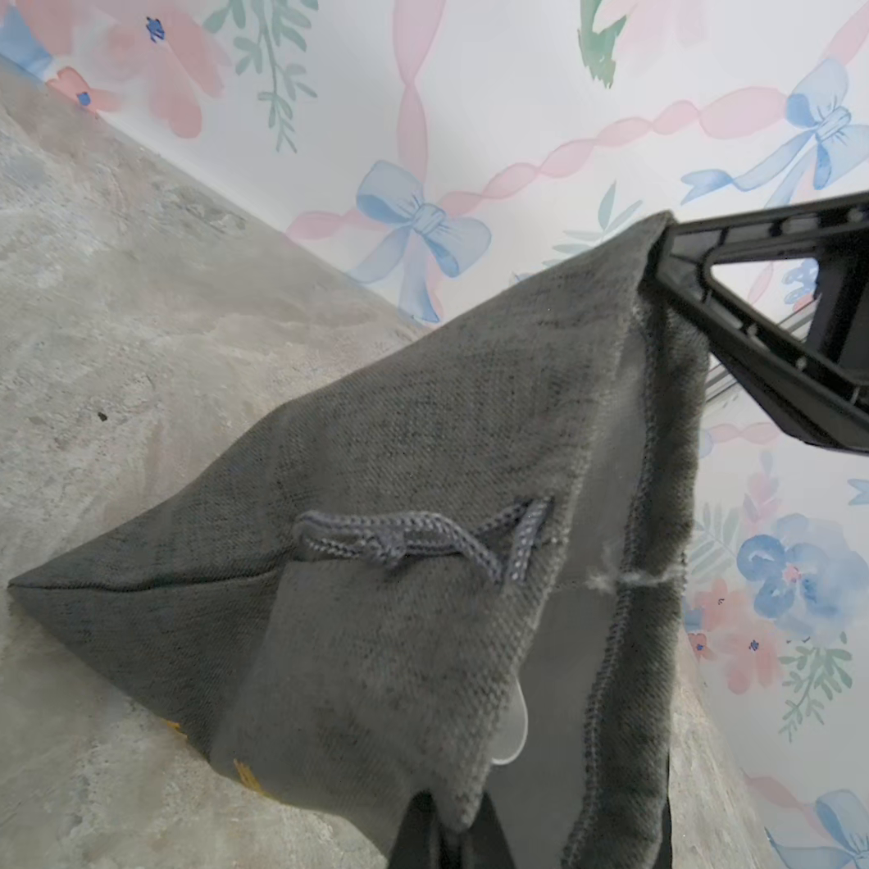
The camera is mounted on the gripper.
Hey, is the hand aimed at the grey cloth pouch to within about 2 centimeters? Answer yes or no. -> no
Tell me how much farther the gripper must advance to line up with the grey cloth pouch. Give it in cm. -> 3 centimeters
